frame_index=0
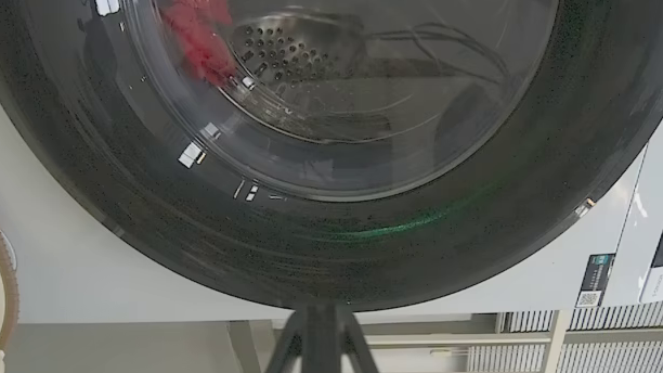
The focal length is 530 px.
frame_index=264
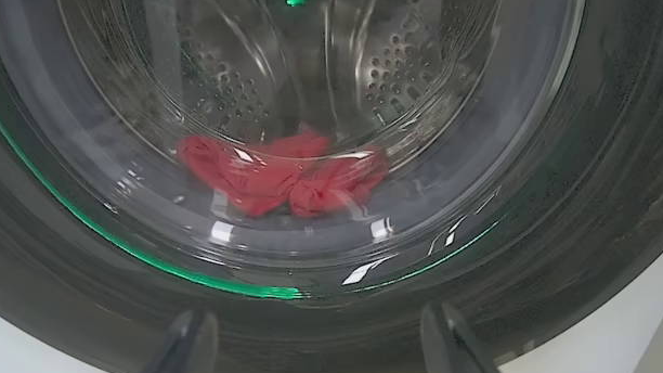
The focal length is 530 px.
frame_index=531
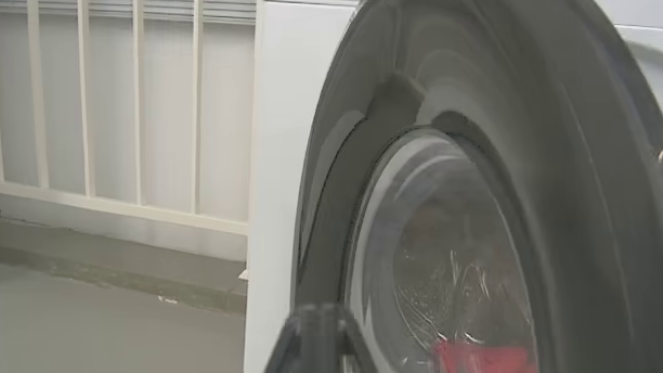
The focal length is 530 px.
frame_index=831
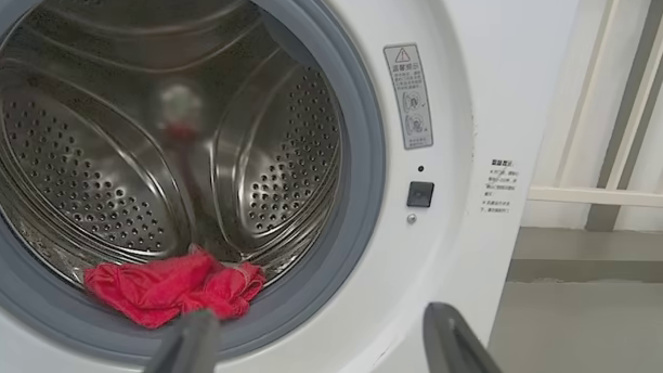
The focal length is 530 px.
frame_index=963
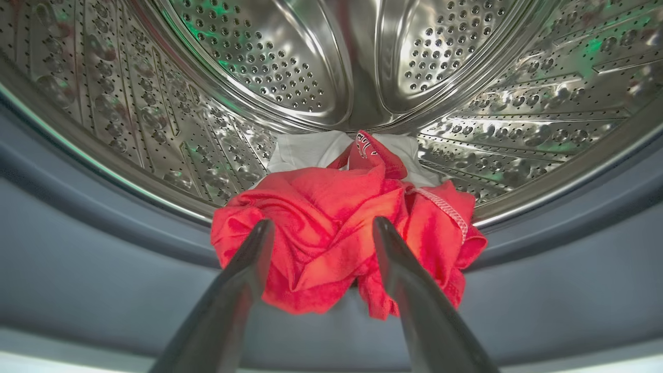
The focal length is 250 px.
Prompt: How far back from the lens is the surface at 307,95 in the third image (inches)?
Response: I'd estimate 21.3in.

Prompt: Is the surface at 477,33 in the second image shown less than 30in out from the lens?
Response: Yes

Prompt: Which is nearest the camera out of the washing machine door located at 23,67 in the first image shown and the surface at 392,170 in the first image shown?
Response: The washing machine door located at 23,67 in the first image shown sits closer.

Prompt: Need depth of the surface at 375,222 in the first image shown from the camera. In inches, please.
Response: Roughly 17.3in from the viewpoint.

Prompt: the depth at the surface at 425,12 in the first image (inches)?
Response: Maybe 16.7in.

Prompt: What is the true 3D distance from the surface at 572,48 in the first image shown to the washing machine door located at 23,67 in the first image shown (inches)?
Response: About 15.0in, straight-line.

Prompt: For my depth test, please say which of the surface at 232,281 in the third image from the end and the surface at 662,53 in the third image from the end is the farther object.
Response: It's the surface at 232,281 in the third image from the end.

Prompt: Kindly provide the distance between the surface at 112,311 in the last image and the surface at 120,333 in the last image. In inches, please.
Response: About 0.5in apart.

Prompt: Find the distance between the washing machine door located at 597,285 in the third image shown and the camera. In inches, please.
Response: About 5.1in from the camera.

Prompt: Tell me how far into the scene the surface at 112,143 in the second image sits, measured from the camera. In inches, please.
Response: Somewhere near 13.9in.

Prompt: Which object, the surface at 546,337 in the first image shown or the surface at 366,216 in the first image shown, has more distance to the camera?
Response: It would be the surface at 546,337 in the first image shown.

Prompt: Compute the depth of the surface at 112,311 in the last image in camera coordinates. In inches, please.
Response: Looks like 4.6in.

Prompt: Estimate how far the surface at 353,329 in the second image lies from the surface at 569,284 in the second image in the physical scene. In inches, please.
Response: The distance is about 5.4in.

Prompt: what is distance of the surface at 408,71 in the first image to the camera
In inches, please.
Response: Depth: 17.4in.

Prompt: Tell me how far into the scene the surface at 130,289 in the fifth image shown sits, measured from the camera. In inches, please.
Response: The depth is 5.0in.

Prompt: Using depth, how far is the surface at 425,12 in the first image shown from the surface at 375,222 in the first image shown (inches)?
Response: That's roughly 6.5in.

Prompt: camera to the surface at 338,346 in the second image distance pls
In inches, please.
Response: It's 13.4in away.

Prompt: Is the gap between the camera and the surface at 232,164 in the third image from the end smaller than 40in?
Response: No

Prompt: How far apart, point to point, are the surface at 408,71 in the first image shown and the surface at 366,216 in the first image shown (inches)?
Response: About 4.8in.

